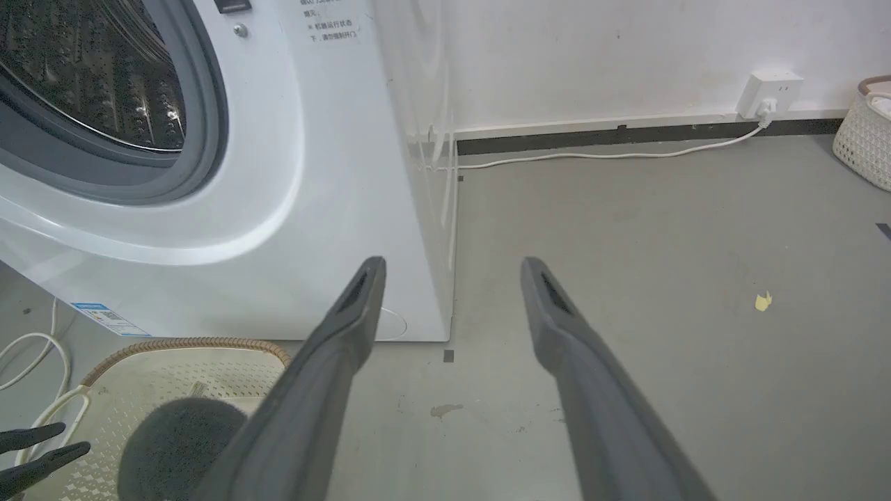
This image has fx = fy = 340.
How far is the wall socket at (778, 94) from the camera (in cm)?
67.4
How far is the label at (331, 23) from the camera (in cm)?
21.2
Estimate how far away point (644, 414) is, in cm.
6.2
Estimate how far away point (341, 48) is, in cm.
21.5
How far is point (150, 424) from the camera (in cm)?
38.8
